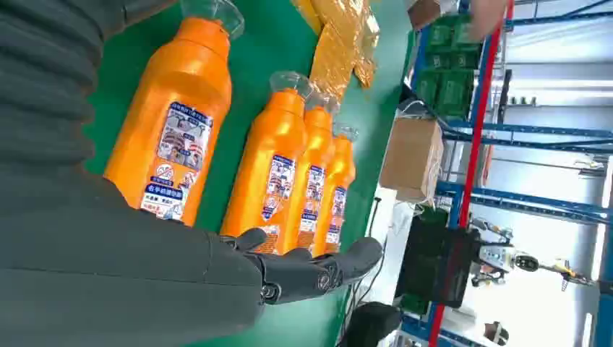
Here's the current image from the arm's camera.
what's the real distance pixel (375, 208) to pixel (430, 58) roughly 2305 mm
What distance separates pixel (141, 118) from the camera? roughly 248 mm
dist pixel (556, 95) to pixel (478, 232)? roughly 2344 mm
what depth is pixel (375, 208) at roughly 894 mm
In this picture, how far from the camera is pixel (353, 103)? roughly 680 mm
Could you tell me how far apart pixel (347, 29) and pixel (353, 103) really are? roughly 155 mm
